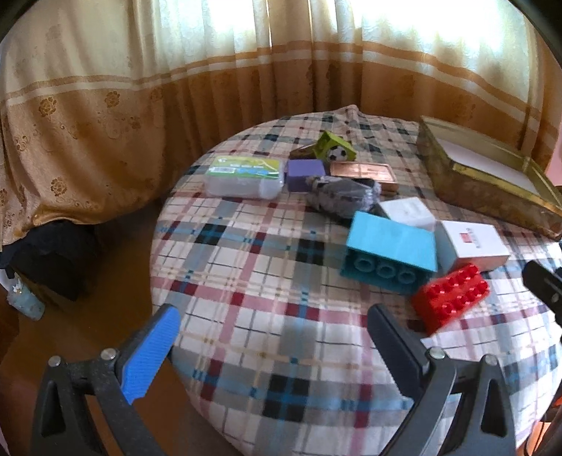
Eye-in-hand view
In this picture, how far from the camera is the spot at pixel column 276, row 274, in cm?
15.0 cm
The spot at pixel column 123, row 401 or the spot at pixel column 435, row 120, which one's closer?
the spot at pixel column 123, row 401
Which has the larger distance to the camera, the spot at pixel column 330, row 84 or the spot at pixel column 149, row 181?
the spot at pixel column 149, row 181
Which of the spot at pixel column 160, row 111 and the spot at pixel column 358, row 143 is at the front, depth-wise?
the spot at pixel column 358, row 143
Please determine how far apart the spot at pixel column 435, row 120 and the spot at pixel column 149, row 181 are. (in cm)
118.1 cm
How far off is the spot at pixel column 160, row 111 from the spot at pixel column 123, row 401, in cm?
125.4 cm
